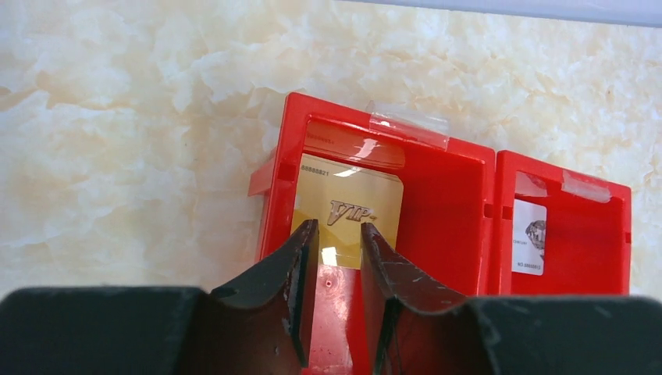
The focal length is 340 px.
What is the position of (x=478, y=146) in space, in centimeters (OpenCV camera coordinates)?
(7.6, -2.2, 18.1)

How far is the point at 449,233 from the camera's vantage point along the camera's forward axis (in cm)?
20.1

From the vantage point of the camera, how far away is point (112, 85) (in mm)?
189

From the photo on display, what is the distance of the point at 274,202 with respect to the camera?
5.53 inches

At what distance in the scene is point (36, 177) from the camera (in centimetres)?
17.3

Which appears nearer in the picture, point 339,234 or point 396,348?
point 396,348

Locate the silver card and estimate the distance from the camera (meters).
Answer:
(530, 246), 0.258 meters

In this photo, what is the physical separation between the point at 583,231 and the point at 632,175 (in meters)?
0.19

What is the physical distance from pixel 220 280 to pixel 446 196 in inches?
5.68

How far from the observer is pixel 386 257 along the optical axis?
0.326 feet

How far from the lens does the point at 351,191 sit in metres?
0.20

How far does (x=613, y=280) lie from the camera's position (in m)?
0.23

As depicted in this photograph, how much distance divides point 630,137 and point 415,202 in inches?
12.12

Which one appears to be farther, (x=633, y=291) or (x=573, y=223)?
(x=633, y=291)

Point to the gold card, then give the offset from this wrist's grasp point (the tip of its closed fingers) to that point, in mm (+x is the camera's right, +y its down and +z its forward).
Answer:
(351,211), offset (9, -5, 54)

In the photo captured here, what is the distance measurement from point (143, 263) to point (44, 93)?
0.342 ft

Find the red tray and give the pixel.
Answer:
[269, 195]

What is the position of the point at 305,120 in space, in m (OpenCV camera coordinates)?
(-0.014, -0.030, 0.150)

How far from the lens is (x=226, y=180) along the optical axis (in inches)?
8.16
